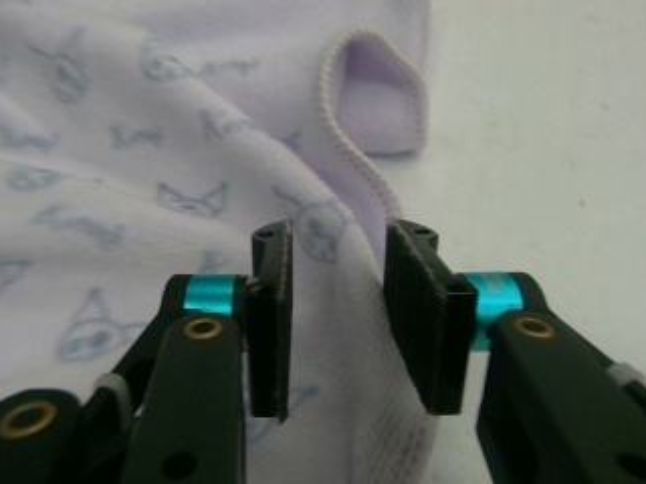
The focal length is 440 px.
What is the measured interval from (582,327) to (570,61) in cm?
12.9

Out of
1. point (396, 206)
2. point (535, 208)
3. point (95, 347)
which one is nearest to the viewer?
point (95, 347)

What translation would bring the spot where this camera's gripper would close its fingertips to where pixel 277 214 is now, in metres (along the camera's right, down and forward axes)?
(-0.015, -0.014, 0.014)

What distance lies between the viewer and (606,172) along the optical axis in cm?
16.0

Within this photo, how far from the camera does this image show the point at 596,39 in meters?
0.205

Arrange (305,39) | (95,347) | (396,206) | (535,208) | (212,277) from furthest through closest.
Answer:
(305,39)
(535,208)
(396,206)
(95,347)
(212,277)

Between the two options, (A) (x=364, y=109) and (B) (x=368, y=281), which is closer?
(B) (x=368, y=281)

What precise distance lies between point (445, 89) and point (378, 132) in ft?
0.172

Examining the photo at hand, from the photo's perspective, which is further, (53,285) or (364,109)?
(364,109)

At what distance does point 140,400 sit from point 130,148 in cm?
10.8

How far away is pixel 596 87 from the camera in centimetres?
18.6

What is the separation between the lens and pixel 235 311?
76 millimetres

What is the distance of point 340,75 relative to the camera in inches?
6.33

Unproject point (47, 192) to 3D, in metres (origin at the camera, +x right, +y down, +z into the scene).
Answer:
(-0.092, -0.016, 0.139)

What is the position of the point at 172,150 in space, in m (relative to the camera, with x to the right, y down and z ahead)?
(-0.050, -0.031, 0.143)

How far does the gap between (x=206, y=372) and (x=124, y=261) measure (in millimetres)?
75

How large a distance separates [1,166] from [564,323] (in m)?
0.180

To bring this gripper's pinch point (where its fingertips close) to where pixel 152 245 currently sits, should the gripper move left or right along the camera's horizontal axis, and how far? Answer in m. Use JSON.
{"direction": "left", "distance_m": 0.050}

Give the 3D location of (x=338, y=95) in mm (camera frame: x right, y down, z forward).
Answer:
(5, -53, 160)

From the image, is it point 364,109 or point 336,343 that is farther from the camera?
point 364,109

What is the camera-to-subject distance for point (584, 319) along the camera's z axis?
5.06 inches

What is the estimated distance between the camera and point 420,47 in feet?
0.649

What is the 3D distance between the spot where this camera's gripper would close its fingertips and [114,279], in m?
0.060

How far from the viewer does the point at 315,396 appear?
9.4 cm

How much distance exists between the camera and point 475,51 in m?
0.203

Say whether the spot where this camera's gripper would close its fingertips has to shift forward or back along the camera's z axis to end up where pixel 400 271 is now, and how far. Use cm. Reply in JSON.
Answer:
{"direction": "back", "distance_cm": 2.1}

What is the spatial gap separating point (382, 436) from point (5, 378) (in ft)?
0.296
